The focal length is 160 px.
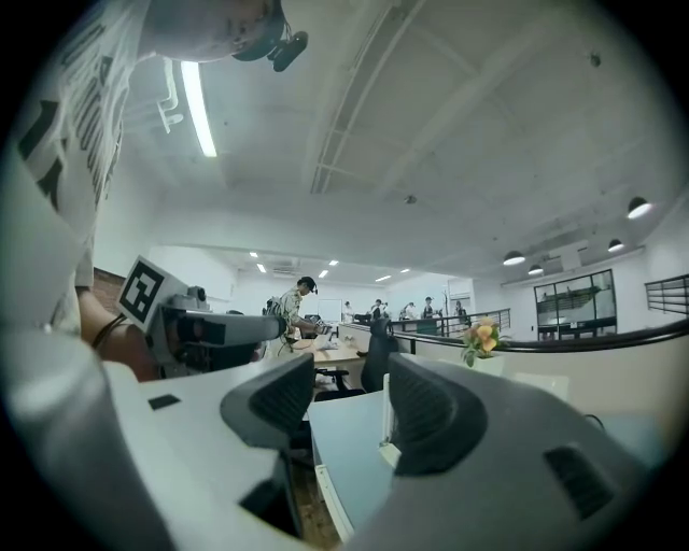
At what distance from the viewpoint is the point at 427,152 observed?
6.743 feet

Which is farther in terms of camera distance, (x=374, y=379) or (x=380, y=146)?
(x=380, y=146)

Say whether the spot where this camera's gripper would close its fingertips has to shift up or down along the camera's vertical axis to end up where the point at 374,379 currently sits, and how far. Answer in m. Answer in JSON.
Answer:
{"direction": "down", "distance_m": 0.805}

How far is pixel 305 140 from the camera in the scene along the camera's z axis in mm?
1848

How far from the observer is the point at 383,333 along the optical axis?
124.3 centimetres

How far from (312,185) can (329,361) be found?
273.9 centimetres

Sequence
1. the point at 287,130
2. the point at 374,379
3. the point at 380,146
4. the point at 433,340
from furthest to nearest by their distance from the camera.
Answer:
1. the point at 380,146
2. the point at 287,130
3. the point at 374,379
4. the point at 433,340

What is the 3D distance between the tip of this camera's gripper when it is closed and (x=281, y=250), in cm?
271.3

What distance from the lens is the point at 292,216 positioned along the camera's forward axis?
2669 millimetres

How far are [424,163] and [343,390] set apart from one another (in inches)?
130.62

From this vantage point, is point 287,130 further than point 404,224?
No

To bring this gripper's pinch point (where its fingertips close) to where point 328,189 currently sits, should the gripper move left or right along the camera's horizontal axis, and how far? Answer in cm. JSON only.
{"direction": "left", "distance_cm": 44.6}

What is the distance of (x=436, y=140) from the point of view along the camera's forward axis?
5.987 ft

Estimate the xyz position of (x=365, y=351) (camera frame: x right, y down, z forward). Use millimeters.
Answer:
(152, 873, 1713)

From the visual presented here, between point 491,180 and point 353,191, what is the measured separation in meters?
2.754

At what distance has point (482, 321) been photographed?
32.7 cm

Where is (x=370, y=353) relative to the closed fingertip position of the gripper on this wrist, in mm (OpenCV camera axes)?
(181, 681, 1287)

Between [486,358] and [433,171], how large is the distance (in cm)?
309.9

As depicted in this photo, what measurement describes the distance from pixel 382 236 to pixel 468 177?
2017mm

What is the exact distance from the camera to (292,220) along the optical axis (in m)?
2.664

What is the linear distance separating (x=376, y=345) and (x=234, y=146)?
319.2 cm

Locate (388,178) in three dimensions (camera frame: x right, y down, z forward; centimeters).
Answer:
(66.3, -175.4, 269.2)

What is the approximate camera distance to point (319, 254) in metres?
2.729

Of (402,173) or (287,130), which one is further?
(402,173)

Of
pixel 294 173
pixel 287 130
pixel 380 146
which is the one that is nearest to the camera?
pixel 287 130

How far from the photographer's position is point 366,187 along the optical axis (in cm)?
297.9

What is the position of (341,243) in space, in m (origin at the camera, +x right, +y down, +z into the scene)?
(-0.182, -0.541, 2.901)
